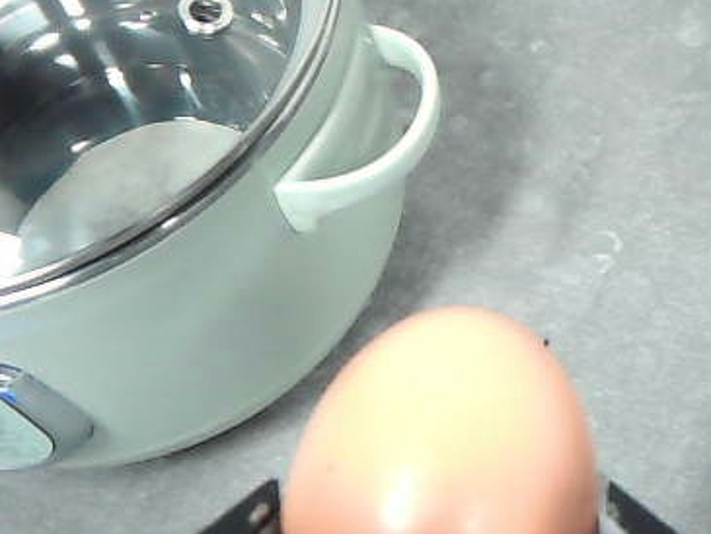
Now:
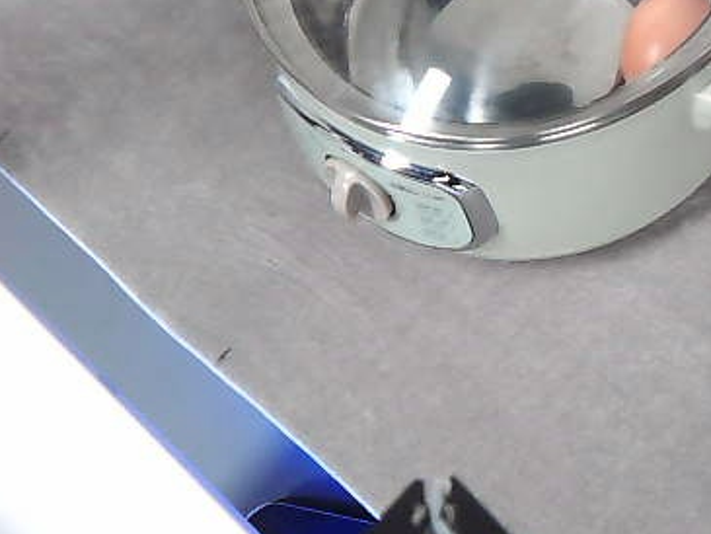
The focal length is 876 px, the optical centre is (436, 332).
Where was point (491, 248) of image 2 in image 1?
[96, 450]
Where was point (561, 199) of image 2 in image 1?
[154, 360]
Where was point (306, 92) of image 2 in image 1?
out of view
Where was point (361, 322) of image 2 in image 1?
out of view
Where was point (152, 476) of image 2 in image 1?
out of view
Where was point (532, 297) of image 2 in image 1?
[198, 499]
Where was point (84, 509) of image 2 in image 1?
out of view
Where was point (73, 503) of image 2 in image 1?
out of view
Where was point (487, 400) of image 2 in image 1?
out of view
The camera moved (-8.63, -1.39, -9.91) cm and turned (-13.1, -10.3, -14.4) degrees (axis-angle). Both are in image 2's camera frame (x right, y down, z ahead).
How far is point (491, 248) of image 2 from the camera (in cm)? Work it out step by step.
Same point in image 1: (96, 450)
Lens distortion: small
Corrected for the turn = (96, 450) rotated by (13.1, 10.3, 14.4) degrees = (272, 184)
Parallax in x = 272 - 491 = -219 px
Pixels from centre = 272 - 436 = -164 px
Depth = (focal length × move right - pixels from centre × move ahead) / parallax = (876 × (-8.63) - (-164) × (-9.91)) / (-219) = (-7559.88 - 1625.24) / (-219) = -9185.12 / (-219) = 41.9 cm
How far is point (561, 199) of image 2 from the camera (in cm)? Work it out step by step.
Same point in image 1: (154, 360)
Lens distortion: small
Corrected for the turn = (154, 360) rotated by (13.1, 10.3, 14.4) degrees = (341, 111)
Parallax in x = 341 - 561 = -220 px
Pixels from centre = 341 - 436 = -95 px
Depth = (focal length × move right - pixels from centre × move ahead) / parallax = (876 × (-8.63) - (-95) × (-9.91)) / (-220) = (-7559.88 - 941.45) / (-220) = -8501.33 / (-220) = 38.6 cm
